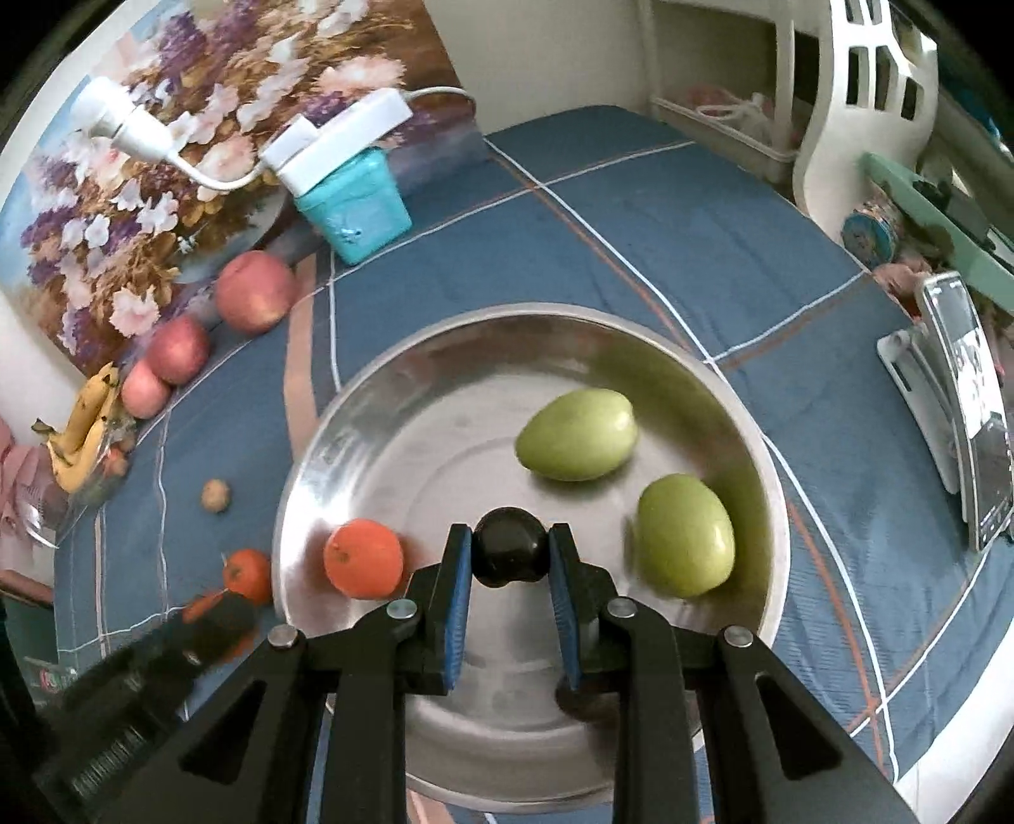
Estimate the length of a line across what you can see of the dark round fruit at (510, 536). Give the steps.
Real size ≈ 2.3 cm
Edges: (510, 507), (510, 582)
Size in pixels = 582 - 507 = 75 px
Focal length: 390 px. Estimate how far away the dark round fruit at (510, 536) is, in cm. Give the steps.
Distance = focal length × real size / size in pixels = 390 × 2.3 / 75 = 12.0 cm
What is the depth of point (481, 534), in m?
0.116
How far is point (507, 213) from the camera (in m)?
0.271
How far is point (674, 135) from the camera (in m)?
0.289
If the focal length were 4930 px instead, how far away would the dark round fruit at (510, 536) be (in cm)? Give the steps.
Distance = focal length × real size / size in pixels = 4930 × 2.3 / 75 = 151.2 cm
